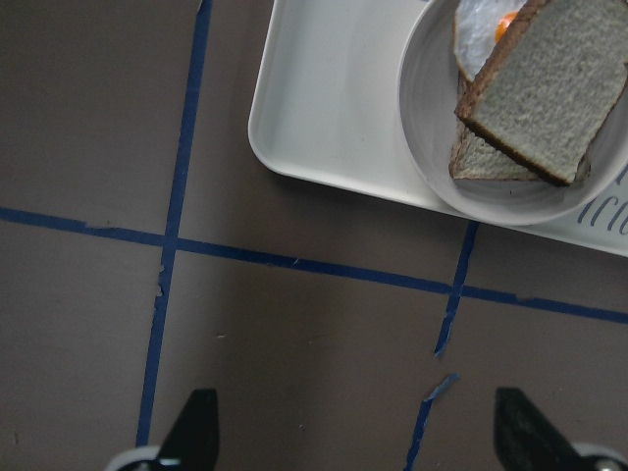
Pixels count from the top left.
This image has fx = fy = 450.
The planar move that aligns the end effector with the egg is 10.8 centimeters to the right and 19.7 centimeters up.
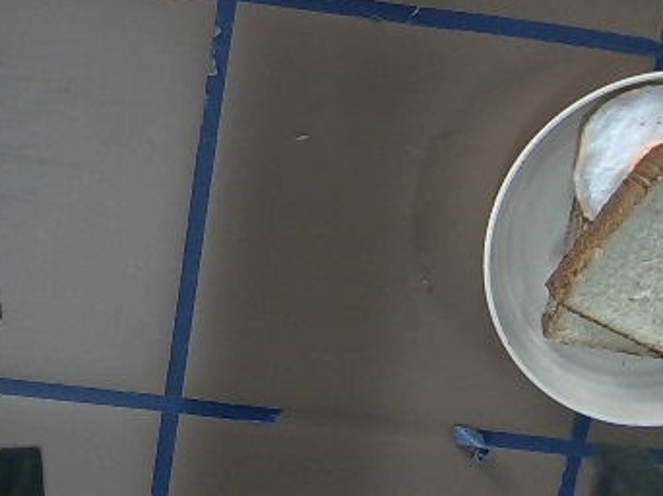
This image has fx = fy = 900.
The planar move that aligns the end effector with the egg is 19.6 centimeters to the right and 3.9 centimeters up.
